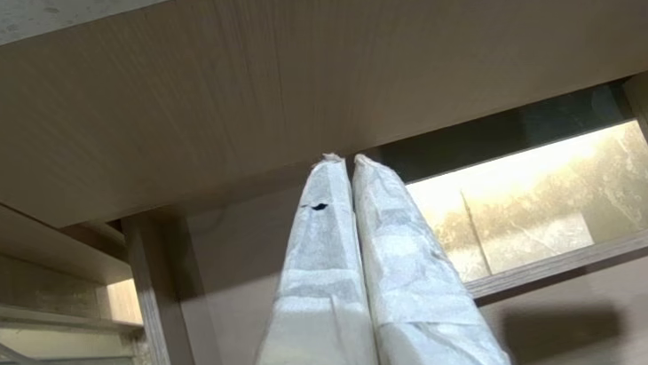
the drawer seen at <617, 303> z-depth: 715 mm
measured distance the drawer seen at <617, 303> to the point at <636, 34>: 400 mm
range to the point at <259, 223>: 712 mm
the point at <119, 359> z distance from camera: 793 mm
